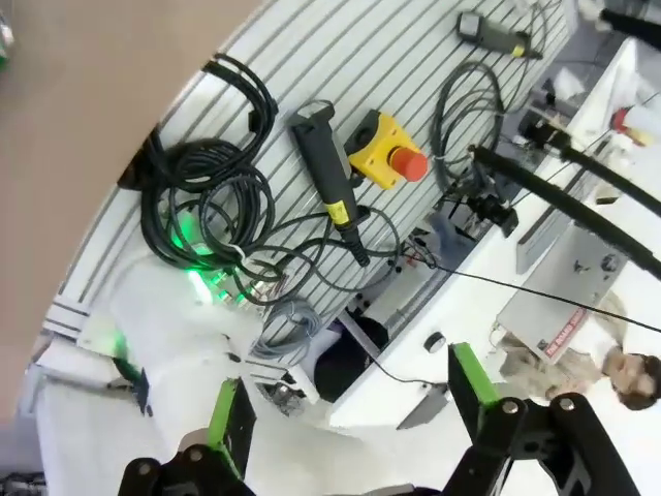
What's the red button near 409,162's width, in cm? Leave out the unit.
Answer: 4.8
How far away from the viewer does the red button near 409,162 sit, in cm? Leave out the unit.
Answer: 45.0
